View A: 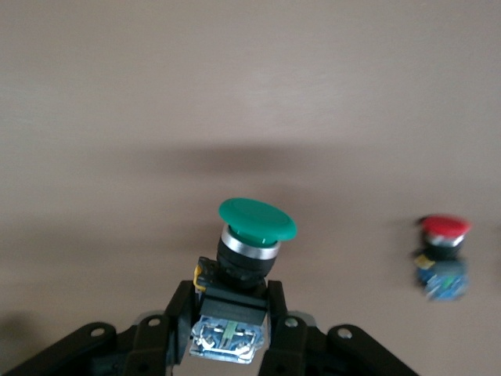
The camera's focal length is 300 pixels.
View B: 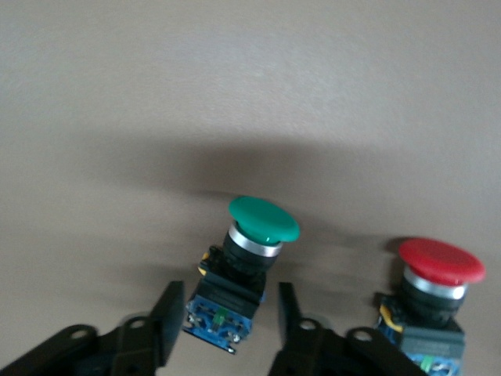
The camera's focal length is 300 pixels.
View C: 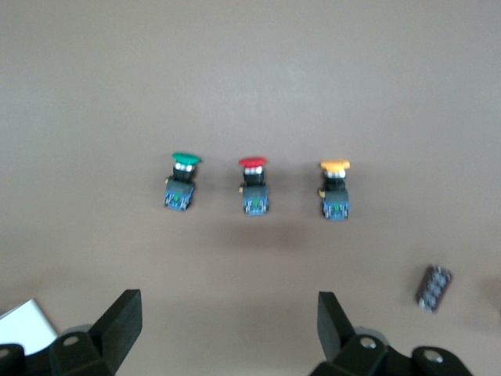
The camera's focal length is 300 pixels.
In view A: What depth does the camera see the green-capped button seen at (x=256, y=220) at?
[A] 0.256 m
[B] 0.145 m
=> [B] 0.145 m
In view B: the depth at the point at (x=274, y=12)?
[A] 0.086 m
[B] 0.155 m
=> [B] 0.155 m
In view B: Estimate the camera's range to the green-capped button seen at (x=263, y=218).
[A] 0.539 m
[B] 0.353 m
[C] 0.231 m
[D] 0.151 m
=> [D] 0.151 m
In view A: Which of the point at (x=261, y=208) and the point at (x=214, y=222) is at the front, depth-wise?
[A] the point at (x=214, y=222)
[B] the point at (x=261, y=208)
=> [B] the point at (x=261, y=208)
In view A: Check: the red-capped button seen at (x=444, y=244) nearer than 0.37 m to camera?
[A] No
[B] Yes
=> [B] Yes
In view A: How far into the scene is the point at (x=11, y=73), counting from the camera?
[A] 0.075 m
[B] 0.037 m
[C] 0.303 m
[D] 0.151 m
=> [C] 0.303 m
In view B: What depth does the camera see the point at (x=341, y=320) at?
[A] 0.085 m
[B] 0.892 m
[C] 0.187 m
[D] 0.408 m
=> [C] 0.187 m
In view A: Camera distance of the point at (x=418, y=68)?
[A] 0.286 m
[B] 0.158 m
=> [A] 0.286 m
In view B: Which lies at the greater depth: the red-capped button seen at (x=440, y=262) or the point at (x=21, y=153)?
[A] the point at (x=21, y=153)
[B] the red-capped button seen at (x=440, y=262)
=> [A] the point at (x=21, y=153)
